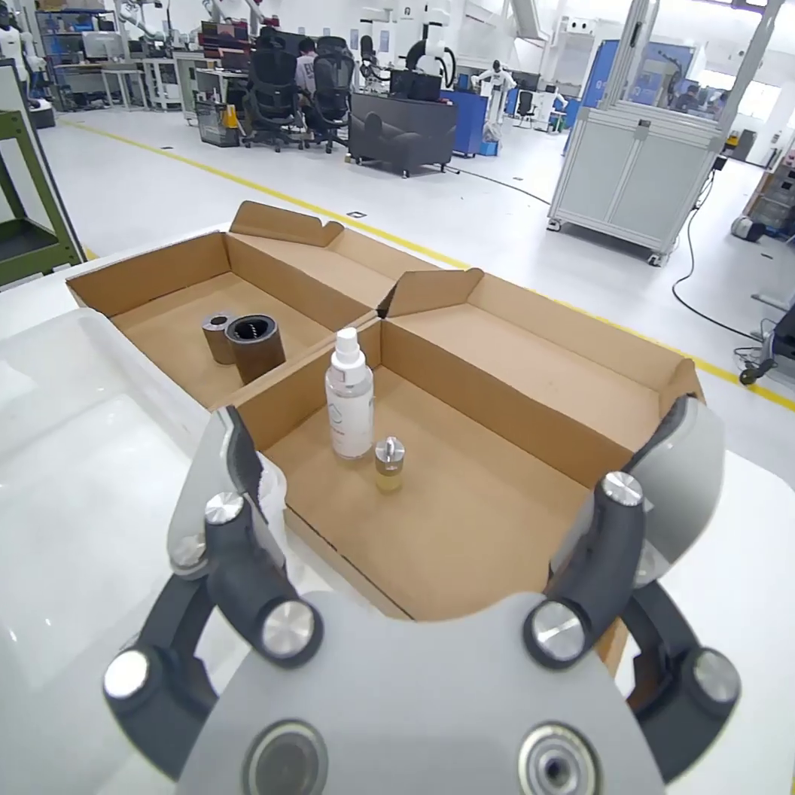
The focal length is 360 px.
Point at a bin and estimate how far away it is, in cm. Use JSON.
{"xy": [59, 451], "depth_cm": 32.1}
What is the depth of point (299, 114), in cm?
367.0
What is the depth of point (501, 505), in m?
0.333
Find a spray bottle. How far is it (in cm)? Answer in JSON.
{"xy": [348, 400], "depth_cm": 29.7}
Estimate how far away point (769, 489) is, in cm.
38.0
